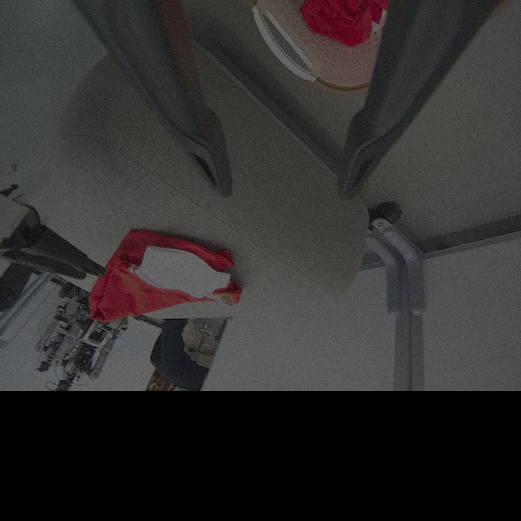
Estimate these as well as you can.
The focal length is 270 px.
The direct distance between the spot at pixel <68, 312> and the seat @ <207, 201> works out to 358.2 centimeters.
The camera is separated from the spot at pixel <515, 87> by 40.3 centimeters.
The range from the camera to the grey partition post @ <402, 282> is 71.2 centimeters.
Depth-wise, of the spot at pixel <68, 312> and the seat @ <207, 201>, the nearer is the seat @ <207, 201>.
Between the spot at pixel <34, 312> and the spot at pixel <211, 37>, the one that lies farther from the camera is the spot at pixel <34, 312>.
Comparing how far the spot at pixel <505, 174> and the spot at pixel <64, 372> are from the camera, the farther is the spot at pixel <64, 372>.
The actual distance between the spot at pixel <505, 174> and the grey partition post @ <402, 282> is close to 38.0 centimeters.
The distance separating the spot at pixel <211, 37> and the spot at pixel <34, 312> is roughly 371.0 centimeters.
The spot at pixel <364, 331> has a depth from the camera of 73.4 centimeters.
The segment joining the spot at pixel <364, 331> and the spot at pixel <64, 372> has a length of 274.8 centimeters.
